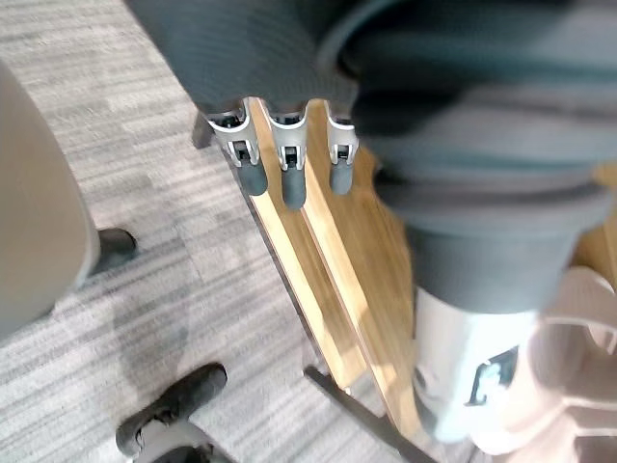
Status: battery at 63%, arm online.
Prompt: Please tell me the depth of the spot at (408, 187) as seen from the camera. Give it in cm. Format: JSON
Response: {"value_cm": 5.4}

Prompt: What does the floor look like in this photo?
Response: The floor is covered in grey, streaky carpet.

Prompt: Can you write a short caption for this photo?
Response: A robot's hand and ribbed arm reach over a wooden surface above a grey streaked floor.

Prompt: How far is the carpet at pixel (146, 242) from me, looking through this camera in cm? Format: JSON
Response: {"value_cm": 49.0}

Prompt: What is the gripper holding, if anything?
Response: Nothing that can be seen

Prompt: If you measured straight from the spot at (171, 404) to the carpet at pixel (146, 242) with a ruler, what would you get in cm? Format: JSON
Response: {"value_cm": 26.9}

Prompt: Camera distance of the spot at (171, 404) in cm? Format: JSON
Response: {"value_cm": 47.6}

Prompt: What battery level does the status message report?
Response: The battery level is reported as 63%.

